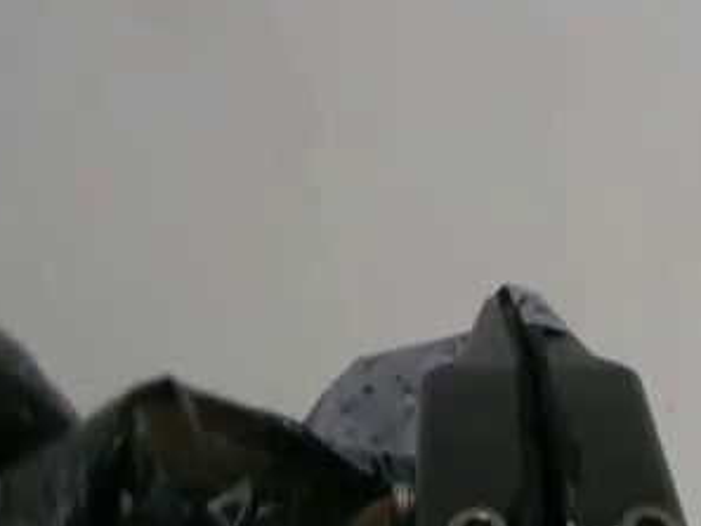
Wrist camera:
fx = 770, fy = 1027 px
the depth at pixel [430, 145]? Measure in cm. 43.2 cm
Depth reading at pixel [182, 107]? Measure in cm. 37.0 cm
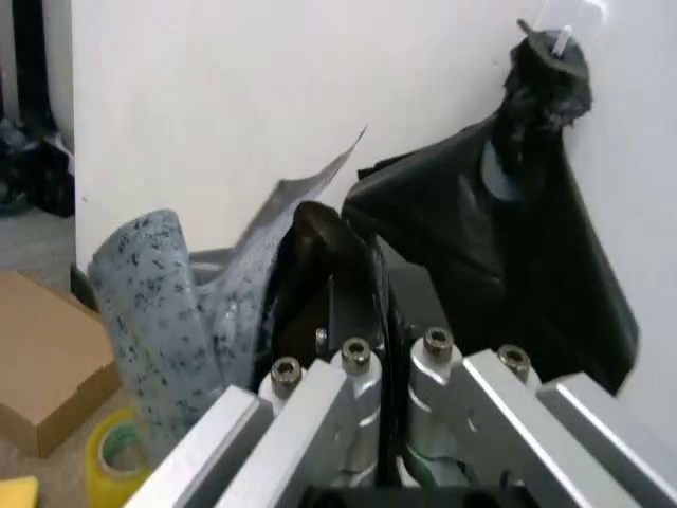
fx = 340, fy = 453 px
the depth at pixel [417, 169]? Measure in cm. 36.7 cm
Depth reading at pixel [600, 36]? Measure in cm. 30.5 cm
